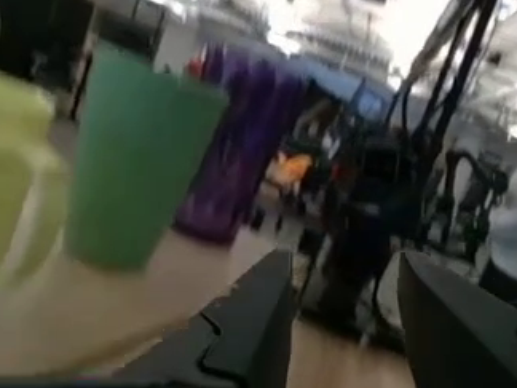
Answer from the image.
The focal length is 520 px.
### To find the green cup in a copy of this photo flipped top-to-bottom, should you look on the right or left?
left

### Moving at the same steady speed straight from the camera, which could the gripper reach first, the purple tumbler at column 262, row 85 or the green cup?
the green cup

### With a depth crop keeping only points farther than some threshold, which of the purple tumbler or the green cup could be kept while the other is removed?
the purple tumbler

### Suppose the image were accidentally flipped left-to-right. On which side of centre would the green cup then be, left or right?
right

